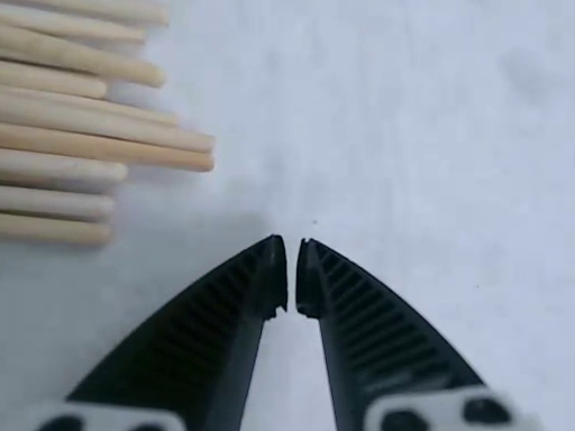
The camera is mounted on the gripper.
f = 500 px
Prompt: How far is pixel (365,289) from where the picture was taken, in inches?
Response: roughly 4.3 inches

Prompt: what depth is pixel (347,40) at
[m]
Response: roughly 0.169 meters

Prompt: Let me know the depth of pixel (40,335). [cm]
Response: roughly 14.6 centimeters

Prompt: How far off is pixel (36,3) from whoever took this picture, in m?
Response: roughly 0.146 meters

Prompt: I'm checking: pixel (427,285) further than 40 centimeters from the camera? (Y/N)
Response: N

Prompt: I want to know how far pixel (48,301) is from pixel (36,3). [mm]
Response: roughly 84 millimeters

